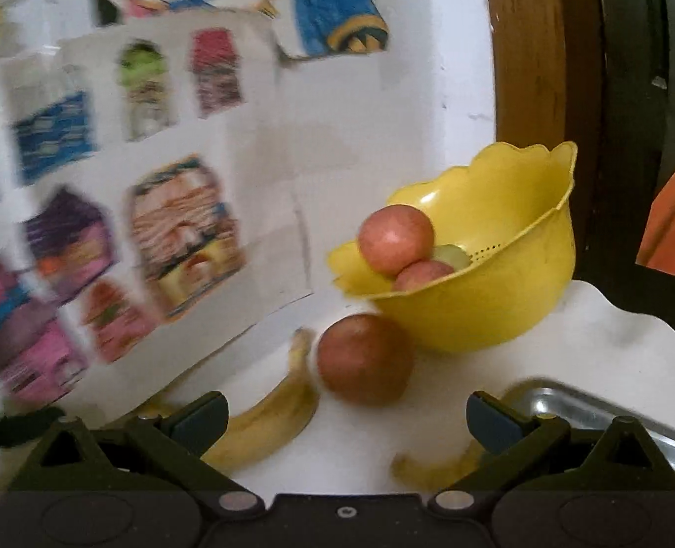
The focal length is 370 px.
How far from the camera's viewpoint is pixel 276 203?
0.28 metres

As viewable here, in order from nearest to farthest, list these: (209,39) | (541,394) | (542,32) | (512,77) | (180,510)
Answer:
(180,510) < (209,39) < (541,394) < (542,32) < (512,77)

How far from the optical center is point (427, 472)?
0.631ft

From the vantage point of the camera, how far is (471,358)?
281 mm

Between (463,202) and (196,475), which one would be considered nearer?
(196,475)

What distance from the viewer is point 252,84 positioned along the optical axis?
23.4 centimetres

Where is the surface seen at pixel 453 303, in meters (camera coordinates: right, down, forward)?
(0.067, 0.017, 0.208)

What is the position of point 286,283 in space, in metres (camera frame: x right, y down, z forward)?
(-0.044, 0.008, 0.319)

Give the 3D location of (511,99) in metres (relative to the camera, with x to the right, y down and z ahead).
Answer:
(0.174, -0.181, 0.317)

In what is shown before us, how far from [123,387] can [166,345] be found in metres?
0.05

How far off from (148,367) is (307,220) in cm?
17.4

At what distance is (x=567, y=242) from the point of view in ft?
0.70

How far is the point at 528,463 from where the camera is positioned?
0.191ft

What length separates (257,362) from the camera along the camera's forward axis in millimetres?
311

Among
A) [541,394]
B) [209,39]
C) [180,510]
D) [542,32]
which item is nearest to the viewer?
[180,510]

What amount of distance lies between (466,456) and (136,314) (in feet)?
0.78

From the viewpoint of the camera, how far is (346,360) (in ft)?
0.77

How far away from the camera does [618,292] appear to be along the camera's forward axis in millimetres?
523

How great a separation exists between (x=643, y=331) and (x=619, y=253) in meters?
0.31

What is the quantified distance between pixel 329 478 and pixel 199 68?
28.2 cm

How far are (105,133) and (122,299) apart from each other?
109 millimetres

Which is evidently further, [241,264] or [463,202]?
[463,202]

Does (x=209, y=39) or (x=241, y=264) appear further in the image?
(x=241, y=264)
